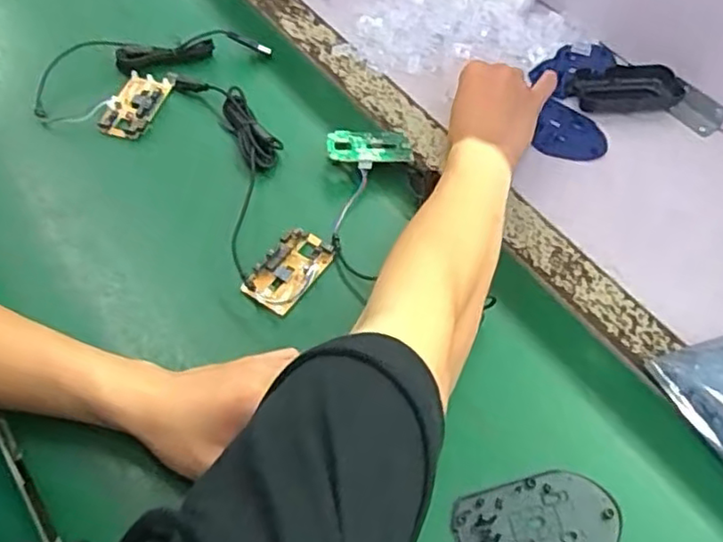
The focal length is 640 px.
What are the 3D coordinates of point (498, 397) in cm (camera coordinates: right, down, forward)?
(10.6, 9.8, 49.7)

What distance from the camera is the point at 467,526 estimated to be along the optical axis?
1.397 ft

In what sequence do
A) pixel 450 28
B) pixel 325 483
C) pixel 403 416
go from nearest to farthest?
pixel 325 483, pixel 403 416, pixel 450 28

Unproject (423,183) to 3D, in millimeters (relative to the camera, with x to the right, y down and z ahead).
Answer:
(56, -79, 580)

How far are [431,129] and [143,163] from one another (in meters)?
0.29

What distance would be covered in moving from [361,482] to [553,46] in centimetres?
60.3

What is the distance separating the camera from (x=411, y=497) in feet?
0.90

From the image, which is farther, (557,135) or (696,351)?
(557,135)

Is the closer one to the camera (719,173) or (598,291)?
(598,291)

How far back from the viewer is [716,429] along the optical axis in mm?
466

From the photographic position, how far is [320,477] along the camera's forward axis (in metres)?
0.24

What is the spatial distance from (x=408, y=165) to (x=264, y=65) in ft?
0.71

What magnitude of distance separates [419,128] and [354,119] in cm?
6.5

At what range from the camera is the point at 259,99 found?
0.66m

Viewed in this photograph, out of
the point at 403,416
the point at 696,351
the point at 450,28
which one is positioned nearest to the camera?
the point at 403,416

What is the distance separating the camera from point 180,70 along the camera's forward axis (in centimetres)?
66.5

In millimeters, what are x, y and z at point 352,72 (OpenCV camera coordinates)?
(-10, -211, 683)

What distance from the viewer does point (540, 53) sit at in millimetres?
704

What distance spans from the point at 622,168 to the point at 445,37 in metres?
0.24

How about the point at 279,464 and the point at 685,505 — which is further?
the point at 685,505

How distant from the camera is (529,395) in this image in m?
0.50

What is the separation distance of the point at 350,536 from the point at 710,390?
359mm

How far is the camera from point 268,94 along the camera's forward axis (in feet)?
2.18
